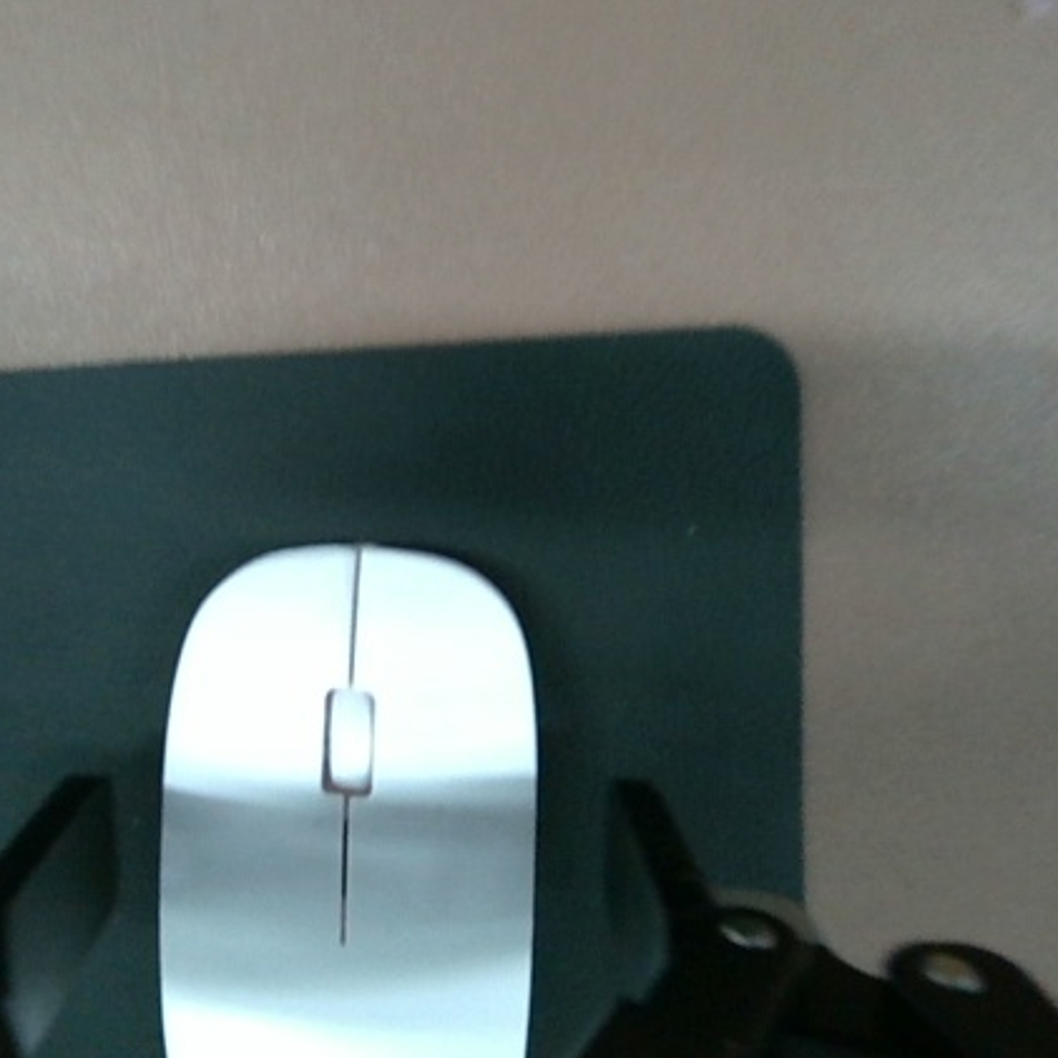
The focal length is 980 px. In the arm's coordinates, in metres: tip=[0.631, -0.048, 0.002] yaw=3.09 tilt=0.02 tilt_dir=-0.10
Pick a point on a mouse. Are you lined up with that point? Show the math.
Mouse: pixel (345, 807)
Where the gripper would land: (358, 846)
Gap right in the image ≈ 0.000 m
Gap up in the image ≈ 0.014 m
Image right, in the arm's axes = (cos(yaw), sin(yaw)) = (cos(3.09), sin(3.09)) = (-0.999, 0.052)
Image up, in the arm's axes = (-sin(yaw), cos(yaw)) = (-0.052, -0.999)
Move = gap right × image right + gap up × image up = 0.000 × (-0.999, 0.052) + 0.014 × (-0.052, -0.999) = (-0.001, -0.014) m
Target = tip + move = (0.631, -0.048) + (-0.001, -0.014) = (0.630, -0.062) m
Distance to move = √((-0.001)² + (-0.014)²) = 0.014 m
Lined up (within 0.02 m)? 0.014 < 0.02, so yes
